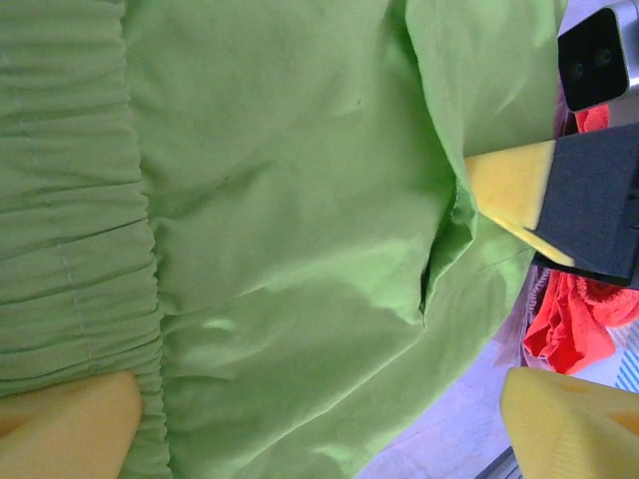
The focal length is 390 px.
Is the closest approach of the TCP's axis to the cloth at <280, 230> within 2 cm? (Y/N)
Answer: N.
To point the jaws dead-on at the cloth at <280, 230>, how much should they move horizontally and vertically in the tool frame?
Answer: Move 0.4 in left and 1.2 in up.
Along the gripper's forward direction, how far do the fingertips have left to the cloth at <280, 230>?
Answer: That'd be 0.9 in.
